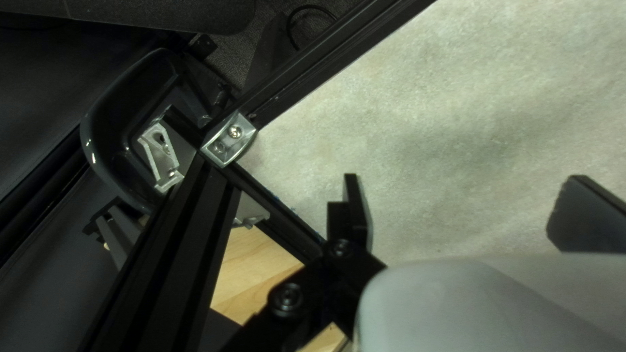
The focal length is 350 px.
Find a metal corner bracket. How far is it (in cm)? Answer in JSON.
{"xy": [230, 138], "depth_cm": 22.6}
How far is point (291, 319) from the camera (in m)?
0.092
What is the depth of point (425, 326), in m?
0.068
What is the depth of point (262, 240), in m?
0.299
